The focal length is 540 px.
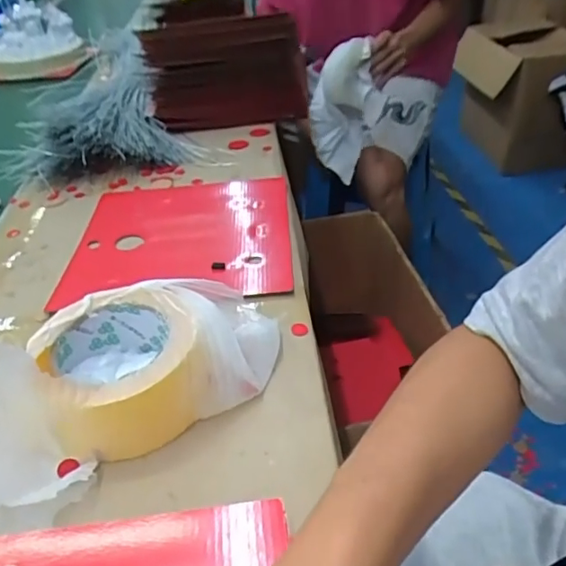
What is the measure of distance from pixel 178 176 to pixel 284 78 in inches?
9.62

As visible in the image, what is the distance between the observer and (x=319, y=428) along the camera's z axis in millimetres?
359

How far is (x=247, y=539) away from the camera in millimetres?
267

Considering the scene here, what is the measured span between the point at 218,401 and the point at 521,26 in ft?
8.578

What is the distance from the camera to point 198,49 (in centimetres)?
77.5

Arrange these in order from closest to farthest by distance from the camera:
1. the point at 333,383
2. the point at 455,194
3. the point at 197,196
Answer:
the point at 197,196
the point at 333,383
the point at 455,194

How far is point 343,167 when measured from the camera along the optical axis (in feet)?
3.722

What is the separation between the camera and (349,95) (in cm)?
112.6

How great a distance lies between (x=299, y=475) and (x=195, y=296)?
0.145 meters

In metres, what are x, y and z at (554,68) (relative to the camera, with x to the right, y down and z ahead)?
(1.046, -0.825, 2.066)

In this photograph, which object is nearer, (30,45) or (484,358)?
(484,358)

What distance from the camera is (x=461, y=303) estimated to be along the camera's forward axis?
157.0 centimetres

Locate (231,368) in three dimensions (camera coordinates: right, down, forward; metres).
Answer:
(-0.036, 0.060, 0.376)

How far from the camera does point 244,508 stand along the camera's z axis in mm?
277

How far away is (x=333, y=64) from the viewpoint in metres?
1.040

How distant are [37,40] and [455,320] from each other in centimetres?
124.2

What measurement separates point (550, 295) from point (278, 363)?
0.635 ft

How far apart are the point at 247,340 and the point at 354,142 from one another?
88.8 centimetres

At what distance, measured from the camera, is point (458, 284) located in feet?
5.275

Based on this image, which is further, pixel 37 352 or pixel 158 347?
pixel 158 347

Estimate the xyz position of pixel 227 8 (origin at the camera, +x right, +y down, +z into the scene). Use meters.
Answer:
(-0.185, -0.918, 1.795)

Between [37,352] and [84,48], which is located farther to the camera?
[84,48]

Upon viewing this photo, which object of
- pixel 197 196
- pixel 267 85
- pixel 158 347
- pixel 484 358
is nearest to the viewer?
pixel 484 358
